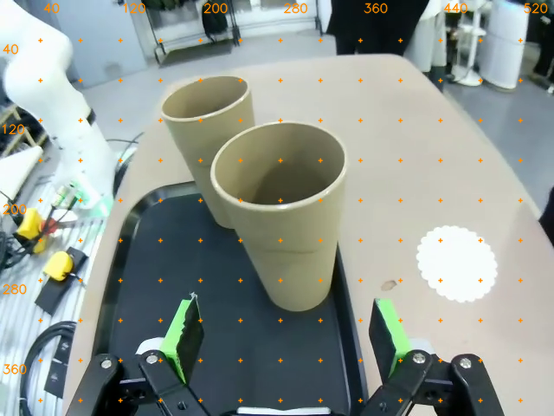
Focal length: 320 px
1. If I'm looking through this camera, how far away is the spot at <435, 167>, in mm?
approximately 365 millimetres
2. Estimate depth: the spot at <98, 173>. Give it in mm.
approximately 621 millimetres
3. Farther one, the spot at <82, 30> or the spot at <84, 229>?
the spot at <82, 30>
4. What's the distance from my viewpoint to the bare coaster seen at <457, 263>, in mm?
approximately 274 millimetres
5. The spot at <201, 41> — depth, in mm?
approximately 3402 millimetres
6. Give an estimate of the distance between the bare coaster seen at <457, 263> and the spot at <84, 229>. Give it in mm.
approximately 714 millimetres
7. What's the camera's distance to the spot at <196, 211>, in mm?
approximately 416 millimetres
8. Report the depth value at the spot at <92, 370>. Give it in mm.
approximately 85 millimetres
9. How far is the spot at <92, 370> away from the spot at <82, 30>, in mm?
approximately 4283 millimetres
